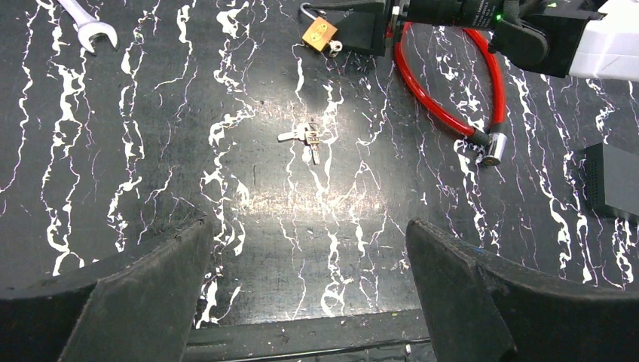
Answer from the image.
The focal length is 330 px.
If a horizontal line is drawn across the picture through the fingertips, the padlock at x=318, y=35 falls above it.
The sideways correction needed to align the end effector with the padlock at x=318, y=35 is 0.8 centimeters right.
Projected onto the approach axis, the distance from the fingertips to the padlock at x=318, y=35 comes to 32.5 centimeters.
